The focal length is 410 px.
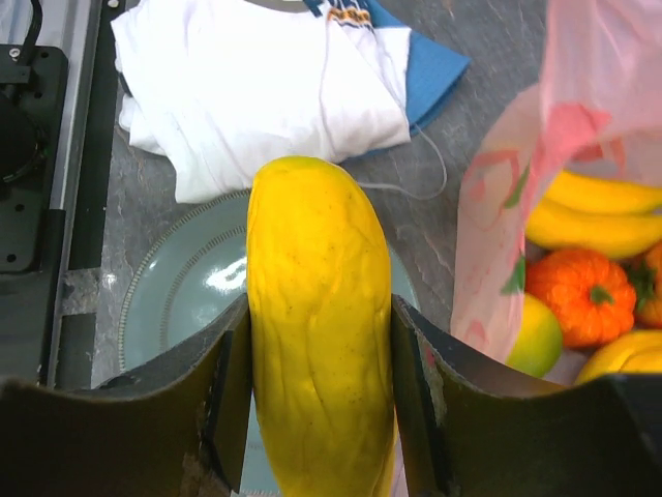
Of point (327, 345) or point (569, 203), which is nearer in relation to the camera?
point (327, 345)

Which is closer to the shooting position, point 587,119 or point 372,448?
point 372,448

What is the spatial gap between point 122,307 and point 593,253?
0.365 meters

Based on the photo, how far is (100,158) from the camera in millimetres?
342

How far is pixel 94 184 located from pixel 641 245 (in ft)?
1.484

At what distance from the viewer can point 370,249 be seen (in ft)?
0.401

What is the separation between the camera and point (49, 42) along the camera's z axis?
1.168 feet

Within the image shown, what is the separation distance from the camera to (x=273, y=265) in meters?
0.117

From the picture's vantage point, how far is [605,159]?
0.342 meters

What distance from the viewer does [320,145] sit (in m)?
0.319

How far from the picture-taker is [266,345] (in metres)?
0.118

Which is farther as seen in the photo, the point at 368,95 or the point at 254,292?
the point at 368,95

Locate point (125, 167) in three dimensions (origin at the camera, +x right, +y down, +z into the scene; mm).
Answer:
(-170, -69, 336)

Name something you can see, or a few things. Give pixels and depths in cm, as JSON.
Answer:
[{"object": "blue sheet", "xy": [429, 72], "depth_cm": 35.8}, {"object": "yellow oblong fruit", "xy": [319, 331], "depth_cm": 11.4}, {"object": "white cloth", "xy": [259, 93], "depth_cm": 31.8}, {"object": "grey-green plate", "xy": [186, 300], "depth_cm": 30.2}, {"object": "small green-yellow fruit", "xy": [538, 337], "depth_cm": 26.3}, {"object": "orange pumpkin", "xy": [579, 295], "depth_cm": 29.7}]

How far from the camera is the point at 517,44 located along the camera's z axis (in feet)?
1.376

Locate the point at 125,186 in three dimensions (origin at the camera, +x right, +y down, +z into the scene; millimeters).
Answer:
(-168, -51, 331)

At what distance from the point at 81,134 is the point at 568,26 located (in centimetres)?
36.5

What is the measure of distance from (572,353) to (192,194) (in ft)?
1.090
